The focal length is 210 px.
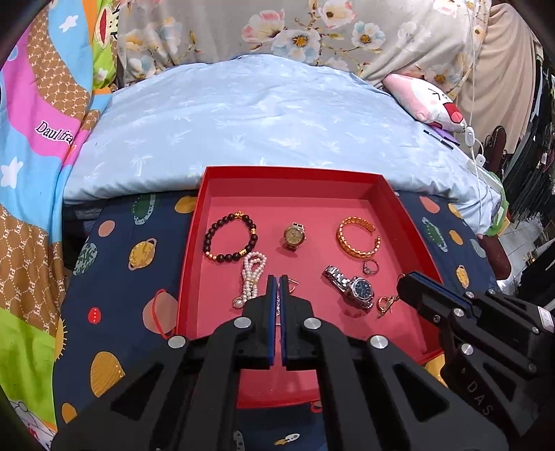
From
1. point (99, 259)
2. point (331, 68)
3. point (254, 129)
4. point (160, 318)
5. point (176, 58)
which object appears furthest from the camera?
point (331, 68)

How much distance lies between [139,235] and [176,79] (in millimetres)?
668

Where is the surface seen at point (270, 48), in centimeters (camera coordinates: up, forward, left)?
(78.0, 70.3, 3.1)

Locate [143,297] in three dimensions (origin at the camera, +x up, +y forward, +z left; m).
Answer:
(-0.072, 0.174, 0.135)

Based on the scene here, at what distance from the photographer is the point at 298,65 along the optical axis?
0.742 meters

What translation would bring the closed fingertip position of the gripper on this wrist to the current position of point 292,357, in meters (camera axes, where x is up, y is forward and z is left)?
(-0.012, -0.066, -0.005)

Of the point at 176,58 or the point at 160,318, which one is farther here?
the point at 176,58

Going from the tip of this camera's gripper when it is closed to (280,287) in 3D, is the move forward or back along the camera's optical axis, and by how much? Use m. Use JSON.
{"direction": "back", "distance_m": 0.020}

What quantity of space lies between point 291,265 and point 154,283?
0.475 feet

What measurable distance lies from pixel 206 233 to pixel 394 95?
1027 millimetres

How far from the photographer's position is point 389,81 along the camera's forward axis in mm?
747

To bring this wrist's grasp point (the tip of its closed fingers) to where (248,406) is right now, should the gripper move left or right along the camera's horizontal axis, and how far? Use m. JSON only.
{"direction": "left", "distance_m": 0.017}

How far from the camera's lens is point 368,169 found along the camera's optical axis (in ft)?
1.006

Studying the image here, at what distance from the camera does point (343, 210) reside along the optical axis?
282 millimetres

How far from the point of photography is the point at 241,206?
265 mm

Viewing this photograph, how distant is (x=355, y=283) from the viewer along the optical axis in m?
0.190

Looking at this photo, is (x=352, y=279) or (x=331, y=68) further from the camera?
(x=331, y=68)

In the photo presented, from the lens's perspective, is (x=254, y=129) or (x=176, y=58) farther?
(x=176, y=58)

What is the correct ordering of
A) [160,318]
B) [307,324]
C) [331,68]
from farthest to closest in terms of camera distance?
[331,68]
[160,318]
[307,324]

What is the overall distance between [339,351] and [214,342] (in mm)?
43

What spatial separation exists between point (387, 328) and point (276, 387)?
12.4 cm

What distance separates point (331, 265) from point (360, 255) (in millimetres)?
44

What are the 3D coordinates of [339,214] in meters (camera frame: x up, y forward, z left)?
(0.015, 0.276, -0.082)

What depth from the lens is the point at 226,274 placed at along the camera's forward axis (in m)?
0.204

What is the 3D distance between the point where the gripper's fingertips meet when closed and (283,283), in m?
0.021

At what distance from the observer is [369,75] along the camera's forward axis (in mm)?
784

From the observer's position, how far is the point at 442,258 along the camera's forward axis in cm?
24.5
